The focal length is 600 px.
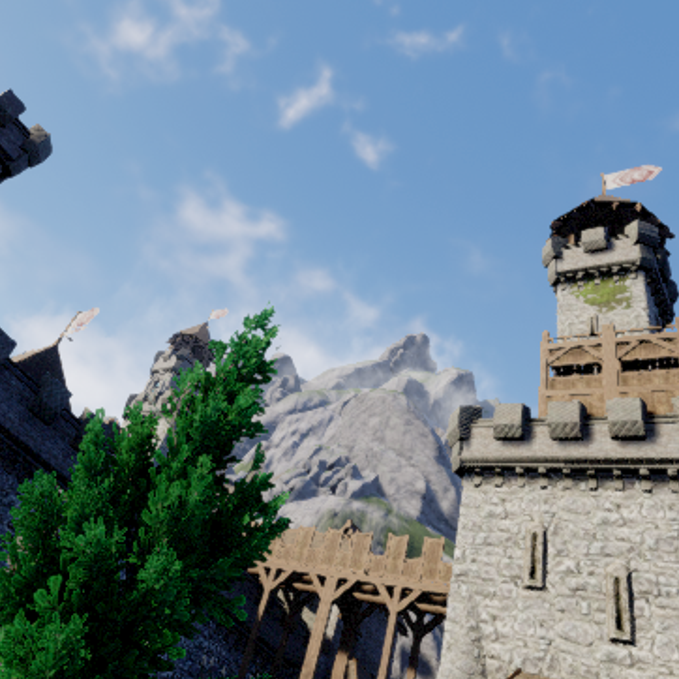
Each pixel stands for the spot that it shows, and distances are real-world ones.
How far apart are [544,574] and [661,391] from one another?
1000 centimetres

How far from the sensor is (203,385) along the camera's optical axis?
7.26m

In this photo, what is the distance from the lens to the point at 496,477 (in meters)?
31.0

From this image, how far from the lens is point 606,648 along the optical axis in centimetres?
2504

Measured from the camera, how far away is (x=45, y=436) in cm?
2881

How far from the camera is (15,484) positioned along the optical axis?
91.7 ft

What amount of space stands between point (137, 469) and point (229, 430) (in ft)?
3.34

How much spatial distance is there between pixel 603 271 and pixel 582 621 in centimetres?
2172

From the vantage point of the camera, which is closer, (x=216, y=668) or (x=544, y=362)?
(x=544, y=362)

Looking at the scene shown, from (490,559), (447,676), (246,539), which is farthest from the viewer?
(490,559)

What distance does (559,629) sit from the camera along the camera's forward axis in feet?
85.5

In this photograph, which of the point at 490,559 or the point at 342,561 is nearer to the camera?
the point at 490,559

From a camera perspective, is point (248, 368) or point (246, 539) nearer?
point (246, 539)

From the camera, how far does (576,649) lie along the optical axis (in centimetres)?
2542

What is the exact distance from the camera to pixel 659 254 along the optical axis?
136ft

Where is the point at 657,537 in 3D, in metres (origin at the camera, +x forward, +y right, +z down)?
(26.48, 11.94, 7.18)

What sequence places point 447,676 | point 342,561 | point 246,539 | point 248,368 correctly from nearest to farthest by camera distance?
point 246,539 < point 248,368 < point 447,676 < point 342,561

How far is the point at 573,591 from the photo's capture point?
26.6 m

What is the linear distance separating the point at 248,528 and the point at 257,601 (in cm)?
3720

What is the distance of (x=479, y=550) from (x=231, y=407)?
2475 cm

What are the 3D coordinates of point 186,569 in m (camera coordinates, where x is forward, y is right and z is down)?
(5.50, -1.37, 1.93)

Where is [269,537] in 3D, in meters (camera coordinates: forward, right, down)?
(6.53, -0.77, 1.94)

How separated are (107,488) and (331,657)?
146 feet
